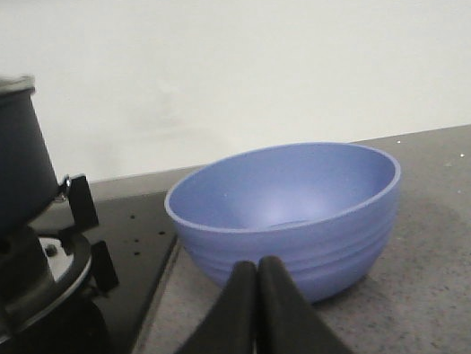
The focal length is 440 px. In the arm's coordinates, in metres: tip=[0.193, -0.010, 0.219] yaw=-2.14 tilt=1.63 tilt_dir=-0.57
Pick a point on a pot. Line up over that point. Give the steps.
Pot: at (14, 185)
Spot straight below the gripper: below the picture
Error right in the picture ≈ -0.164 m
Error up in the picture ≈ 0.175 m
Picture right, in the arm's axes = (cos(yaw), sin(yaw)) = (cos(-2.14), sin(-2.14)) = (-0.539, -0.842)
Picture up, in the arm's axes = (-sin(yaw), cos(yaw)) = (0.842, -0.539)
Move = error right · picture right + error up · picture up = -0.164 · (-0.539, -0.842) + 0.175 · (0.842, -0.539) = (0.236, 0.044) m
Target = tip + move = (0.193, -0.010) + (0.236, 0.044) = (0.429, 0.034) m
Distance to move = √(0.236² + 0.044²) = 0.240 m
Lined up to begin with (within 0.02 m)? 0.240 ≥ 0.02, so no
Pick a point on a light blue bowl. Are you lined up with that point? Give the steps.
Light blue bowl: at (313, 205)
Spot straight below the gripper: below the picture
Error right in the picture ≈ 0.032 m
Error up in the picture ≈ 0.220 m
Picture right, in the arm's axes = (cos(yaw), sin(yaw)) = (cos(-2.14), sin(-2.14)) = (-0.539, -0.842)
Picture up, in the arm's axes = (-sin(yaw), cos(yaw)) = (0.842, -0.539)
Move = error right · picture right + error up · picture up = 0.032 · (-0.539, -0.842) + 0.220 · (0.842, -0.539) = (0.168, -0.146) m
Target = tip + move = (0.193, -0.010) + (0.168, -0.146) = (0.361, -0.156) m
Distance to move = √(0.168² + (-0.146)²) = 0.223 m
Lined up (within 0.02 m)? 0.223 ≥ 0.02, so no
